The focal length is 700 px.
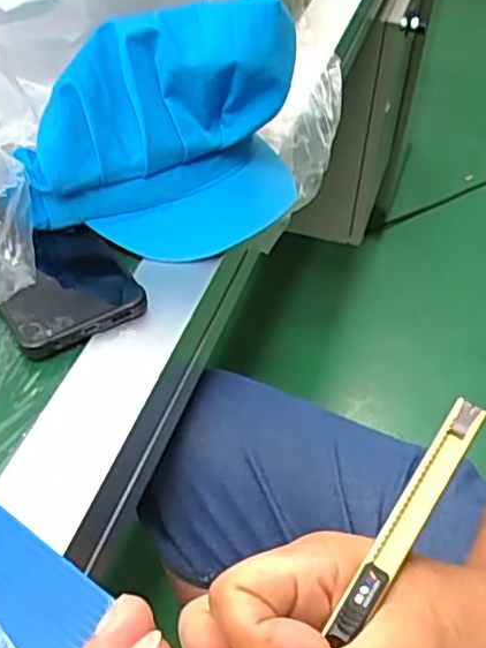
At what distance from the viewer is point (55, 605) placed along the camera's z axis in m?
0.29

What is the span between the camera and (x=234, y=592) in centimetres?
22.2

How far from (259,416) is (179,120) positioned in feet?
0.69

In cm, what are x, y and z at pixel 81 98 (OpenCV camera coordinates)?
(-9.4, -13.0, 40.5)

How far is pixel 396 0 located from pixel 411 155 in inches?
30.66

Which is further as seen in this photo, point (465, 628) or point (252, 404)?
point (252, 404)

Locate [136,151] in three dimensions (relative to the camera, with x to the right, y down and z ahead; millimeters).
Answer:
(-65, -104, 423)

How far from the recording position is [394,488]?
1.519 ft

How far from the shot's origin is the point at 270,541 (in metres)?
0.47

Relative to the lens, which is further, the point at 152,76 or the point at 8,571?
the point at 152,76

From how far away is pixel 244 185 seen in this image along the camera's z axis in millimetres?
468

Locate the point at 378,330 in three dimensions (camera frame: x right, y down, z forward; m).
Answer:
(0.262, 0.013, 1.362)

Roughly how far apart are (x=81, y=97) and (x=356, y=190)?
0.74m

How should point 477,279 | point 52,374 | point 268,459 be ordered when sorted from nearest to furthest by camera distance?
point 52,374, point 268,459, point 477,279

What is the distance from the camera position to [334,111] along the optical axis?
0.58 m

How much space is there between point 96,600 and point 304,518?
0.651 ft

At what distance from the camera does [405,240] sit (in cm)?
153.3

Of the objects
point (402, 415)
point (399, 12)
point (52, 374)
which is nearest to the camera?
point (52, 374)

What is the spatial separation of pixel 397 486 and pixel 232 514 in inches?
4.49

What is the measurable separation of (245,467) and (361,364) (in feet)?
2.88

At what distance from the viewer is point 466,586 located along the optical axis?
0.770 ft

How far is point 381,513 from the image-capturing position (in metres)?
0.45
